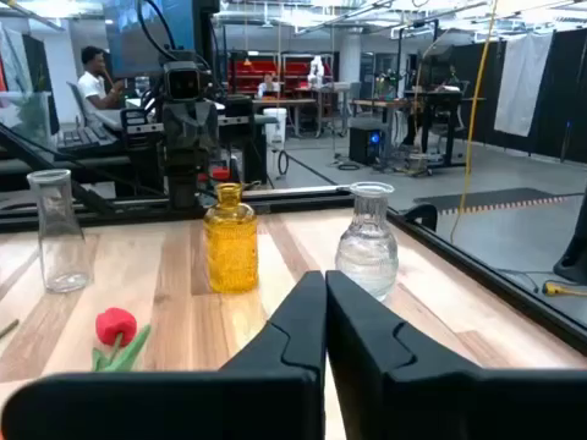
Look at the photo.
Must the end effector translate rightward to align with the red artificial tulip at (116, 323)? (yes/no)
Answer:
No.
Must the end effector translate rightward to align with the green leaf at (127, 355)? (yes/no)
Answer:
No.
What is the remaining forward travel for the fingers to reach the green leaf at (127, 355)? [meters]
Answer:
Roughly 0.186 m ahead of the tips.
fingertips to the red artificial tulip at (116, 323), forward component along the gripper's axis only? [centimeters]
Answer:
I'd say 22.7 cm.
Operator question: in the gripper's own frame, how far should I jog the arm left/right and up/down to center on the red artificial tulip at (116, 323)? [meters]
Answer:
The gripper should go 0.176 m to the left and 0.170 m down.
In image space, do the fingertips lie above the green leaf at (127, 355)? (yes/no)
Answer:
Yes.
